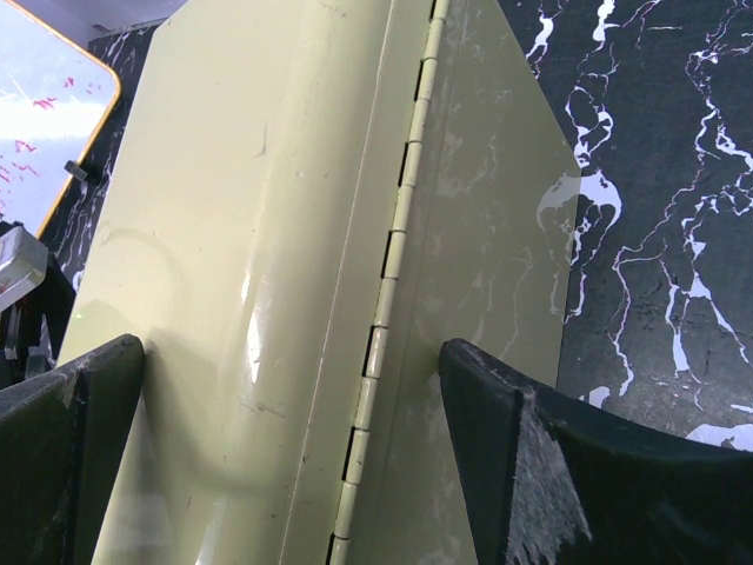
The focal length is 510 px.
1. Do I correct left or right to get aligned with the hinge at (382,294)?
right
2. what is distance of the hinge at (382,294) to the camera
12.8 cm
